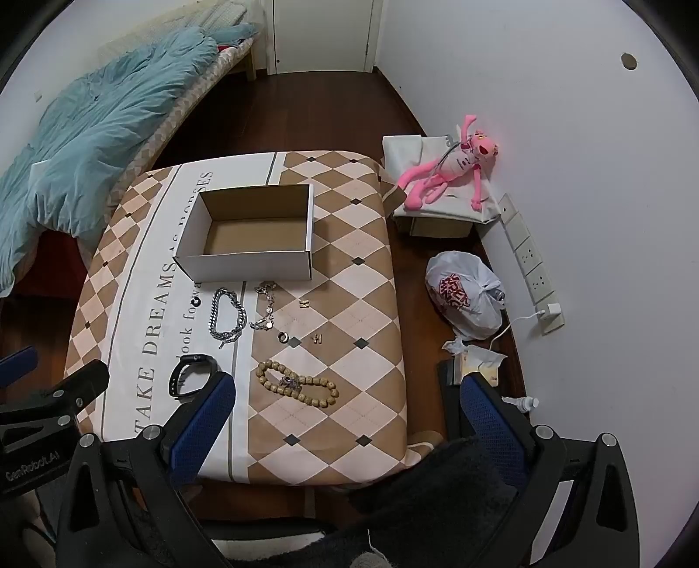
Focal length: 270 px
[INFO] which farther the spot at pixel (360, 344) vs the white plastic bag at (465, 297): white plastic bag at (465, 297)
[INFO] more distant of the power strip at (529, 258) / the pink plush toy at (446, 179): pink plush toy
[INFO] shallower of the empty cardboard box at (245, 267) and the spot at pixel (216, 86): empty cardboard box at (245, 267)
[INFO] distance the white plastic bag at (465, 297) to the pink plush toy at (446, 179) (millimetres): 445
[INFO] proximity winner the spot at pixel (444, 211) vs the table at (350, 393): table at (350, 393)
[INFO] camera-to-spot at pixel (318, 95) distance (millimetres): 1505
